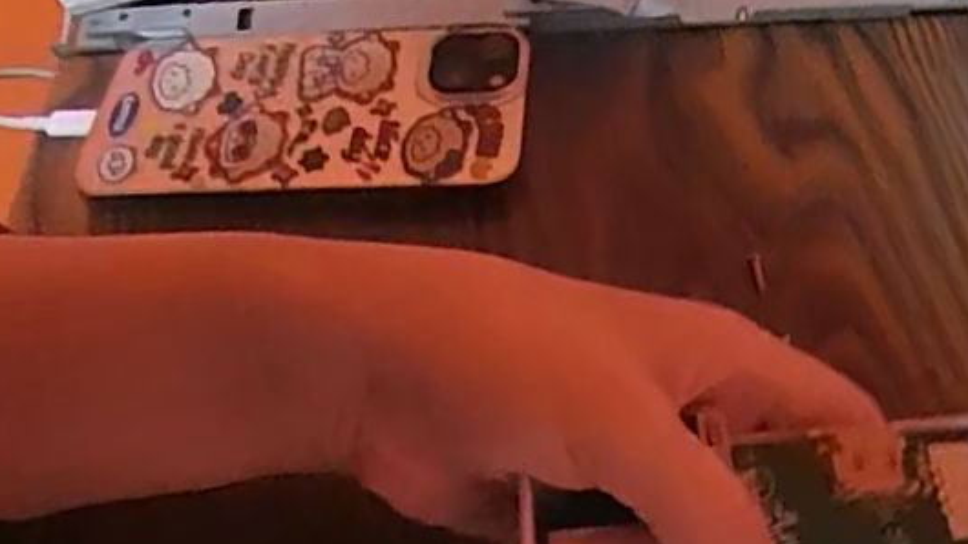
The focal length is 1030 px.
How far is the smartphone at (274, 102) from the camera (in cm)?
33.9
